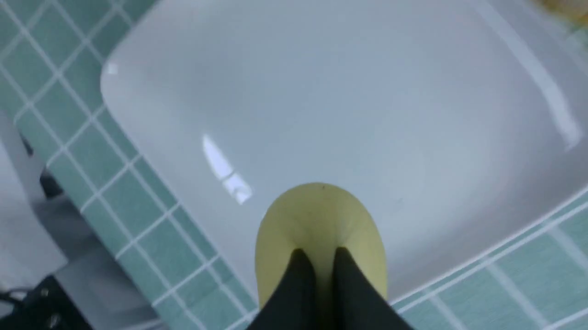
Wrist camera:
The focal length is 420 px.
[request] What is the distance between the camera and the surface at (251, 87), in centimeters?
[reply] 28.5
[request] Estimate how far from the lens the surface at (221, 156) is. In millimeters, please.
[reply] 295
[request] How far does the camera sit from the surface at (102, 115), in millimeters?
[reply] 328
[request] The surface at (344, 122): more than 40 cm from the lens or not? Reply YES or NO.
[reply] NO
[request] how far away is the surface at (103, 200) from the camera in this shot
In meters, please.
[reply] 0.332
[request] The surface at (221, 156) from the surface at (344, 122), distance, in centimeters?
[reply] 9.1
